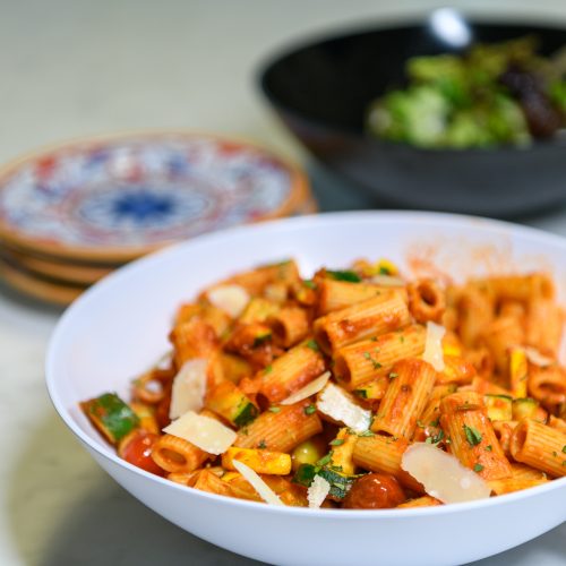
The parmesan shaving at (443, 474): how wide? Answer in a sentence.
The span of the parmesan shaving at (443, 474) from edge to edge is 0.7 in.
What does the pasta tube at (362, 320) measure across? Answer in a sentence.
The true width of the pasta tube at (362, 320) is 0.6 in.
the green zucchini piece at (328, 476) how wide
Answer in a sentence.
A grasp on the green zucchini piece at (328, 476) requires a jaw opening of about 0.4 in.
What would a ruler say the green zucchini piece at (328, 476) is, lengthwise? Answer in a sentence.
At its longest, the green zucchini piece at (328, 476) measures roughly 0.9 in.
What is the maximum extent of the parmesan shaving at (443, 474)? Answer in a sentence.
The longest visible dimension of the parmesan shaving at (443, 474) is 1.4 in.
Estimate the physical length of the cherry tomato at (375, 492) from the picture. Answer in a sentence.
From one end to the other, the cherry tomato at (375, 492) is roughly 0.9 in.
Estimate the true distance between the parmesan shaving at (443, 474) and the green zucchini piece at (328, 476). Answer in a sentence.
The 3D distance between the parmesan shaving at (443, 474) and the green zucchini piece at (328, 476) comes to 1.9 in.
